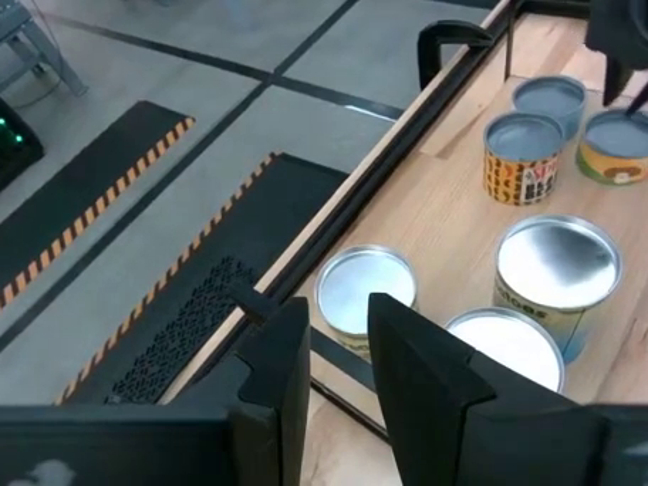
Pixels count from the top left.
How far off is the can at (506,336) from the hand's fingertips?
Roughly 19.3 cm
